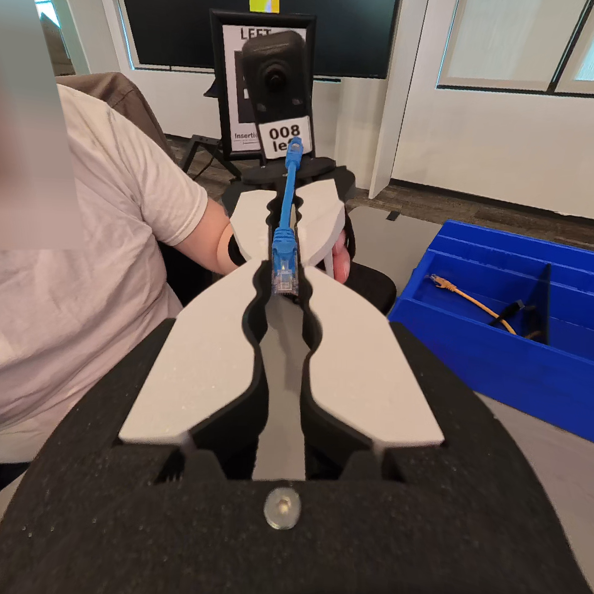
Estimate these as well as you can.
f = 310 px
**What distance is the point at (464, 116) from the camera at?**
Close to 2.331 m.

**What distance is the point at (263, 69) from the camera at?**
Close to 0.205 m.

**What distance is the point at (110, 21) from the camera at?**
Close to 3.315 m.

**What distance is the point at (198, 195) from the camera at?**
Close to 0.462 m.

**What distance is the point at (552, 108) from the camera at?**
Close to 2.076 m.

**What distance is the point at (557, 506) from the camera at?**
Close to 0.277 m.

